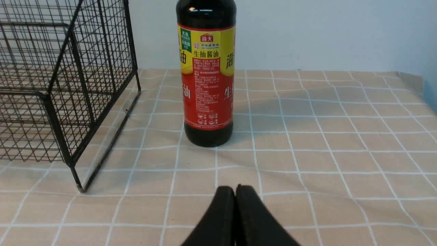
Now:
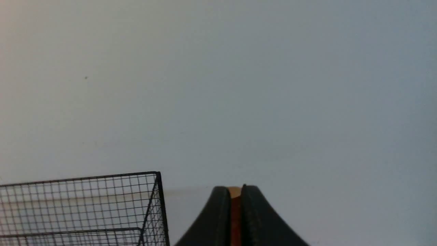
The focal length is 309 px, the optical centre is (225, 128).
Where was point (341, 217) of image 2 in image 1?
[318, 31]
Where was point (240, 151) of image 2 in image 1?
out of view
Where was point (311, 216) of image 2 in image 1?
[287, 27]
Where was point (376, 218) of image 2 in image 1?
[353, 37]
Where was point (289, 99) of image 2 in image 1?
out of view
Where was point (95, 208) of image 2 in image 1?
out of view
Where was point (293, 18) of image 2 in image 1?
out of view
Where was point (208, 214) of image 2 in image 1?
on the gripper
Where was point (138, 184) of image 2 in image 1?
out of view
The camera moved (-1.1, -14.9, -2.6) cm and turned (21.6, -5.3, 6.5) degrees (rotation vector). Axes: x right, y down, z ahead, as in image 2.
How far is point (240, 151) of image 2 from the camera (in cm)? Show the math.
Same point in image 1: out of view, so can't triangulate
Estimated depth ≈ 56.9 cm
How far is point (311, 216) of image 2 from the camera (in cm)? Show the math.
Same point in image 1: (287, 27)
Lens distortion: small
With the camera's turn undone = (287, 27) rotated by (-21.6, 5.3, -6.5) degrees = (308, 138)
Parallax in y = 138 − 216 = -78 px
Pixels from centre = 138 − 128 = 10 px
Depth = (focal length × move down − pixels from centre × move ahead) / parallax = (309 × (-14.9) − 10 × (-2.6)) / (-78) = (-4604.1 − (-26)) / (-78) = -4578.1 / (-78) = 58.7 cm
